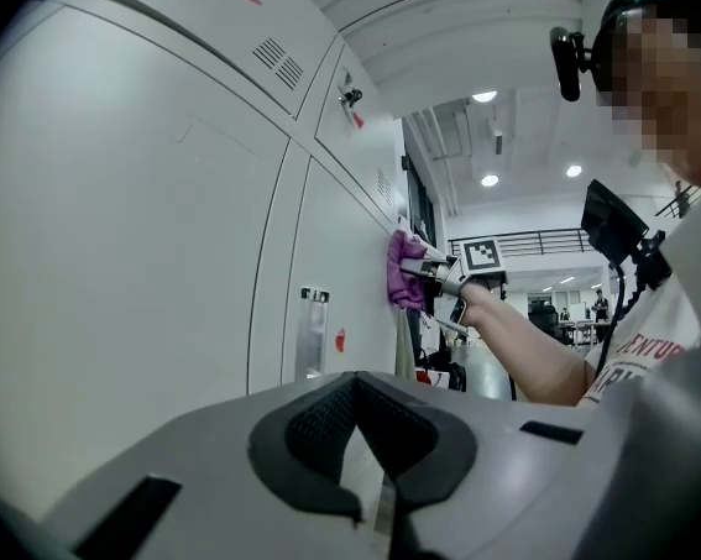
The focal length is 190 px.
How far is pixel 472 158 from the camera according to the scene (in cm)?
395.3

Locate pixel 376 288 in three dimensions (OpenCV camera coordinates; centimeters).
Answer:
(4.5, 1.5, 31.8)

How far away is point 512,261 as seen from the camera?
4.675 metres

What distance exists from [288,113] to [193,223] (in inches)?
6.37

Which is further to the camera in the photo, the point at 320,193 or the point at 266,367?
the point at 320,193

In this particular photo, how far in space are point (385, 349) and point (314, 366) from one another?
19.4 cm

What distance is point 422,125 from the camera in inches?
128.01

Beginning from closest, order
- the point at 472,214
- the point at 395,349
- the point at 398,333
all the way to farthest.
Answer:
the point at 395,349
the point at 398,333
the point at 472,214

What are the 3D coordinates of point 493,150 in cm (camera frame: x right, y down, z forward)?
(358.0, -329.2, 344.1)

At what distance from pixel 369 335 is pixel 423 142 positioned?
5045 millimetres

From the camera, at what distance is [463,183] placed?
4.810 m

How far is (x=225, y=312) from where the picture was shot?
11.4cm

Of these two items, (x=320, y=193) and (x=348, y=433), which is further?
(x=320, y=193)

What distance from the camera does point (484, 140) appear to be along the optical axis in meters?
3.365

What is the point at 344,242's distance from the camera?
24.1 cm

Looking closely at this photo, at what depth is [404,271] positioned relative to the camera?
360 mm

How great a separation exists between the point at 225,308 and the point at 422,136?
16.678ft

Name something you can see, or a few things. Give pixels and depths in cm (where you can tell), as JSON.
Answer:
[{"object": "cloth", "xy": [401, 289], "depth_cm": 35.5}, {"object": "locker wall", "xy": [145, 237]}]
